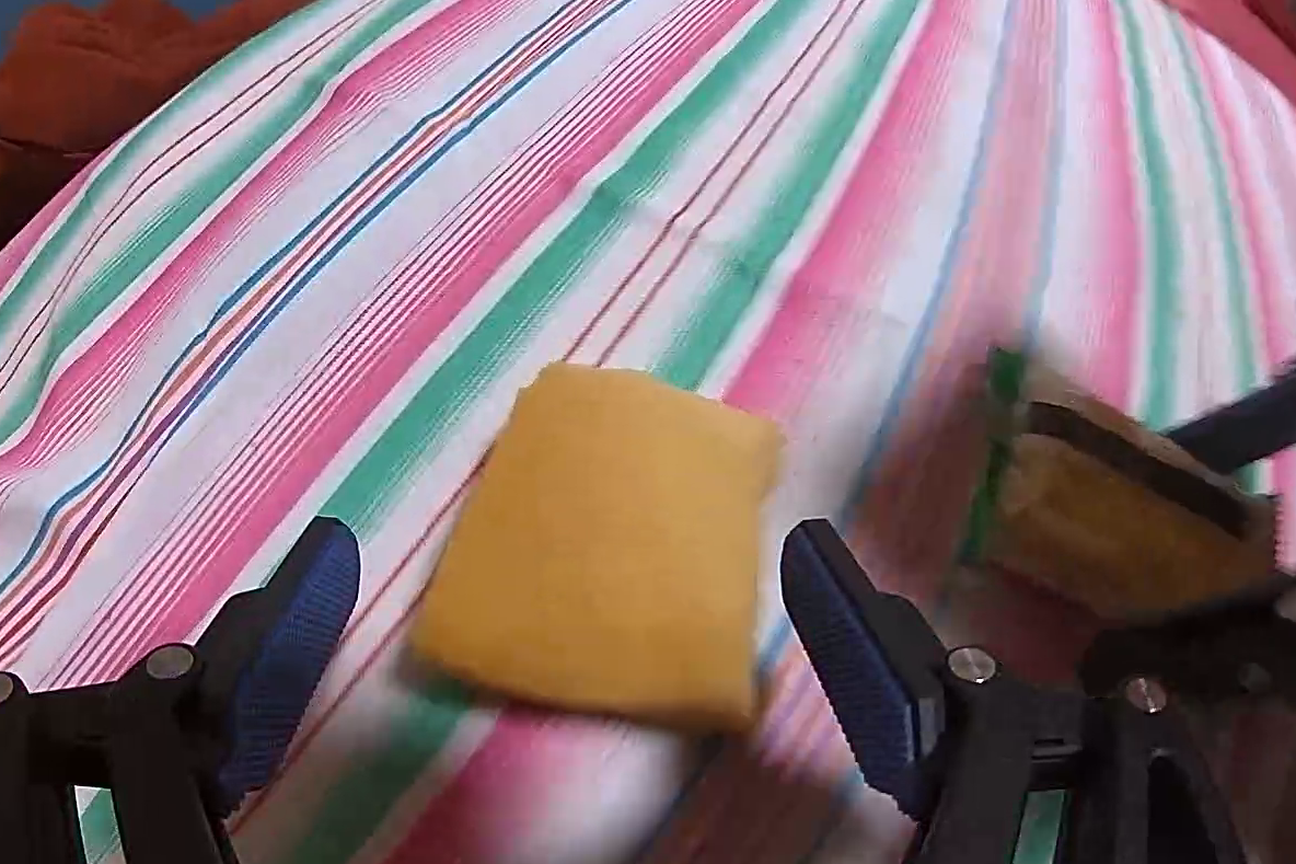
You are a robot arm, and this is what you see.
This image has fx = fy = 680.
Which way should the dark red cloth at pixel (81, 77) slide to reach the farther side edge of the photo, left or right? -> right
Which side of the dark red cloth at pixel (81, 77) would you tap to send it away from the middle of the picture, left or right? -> right
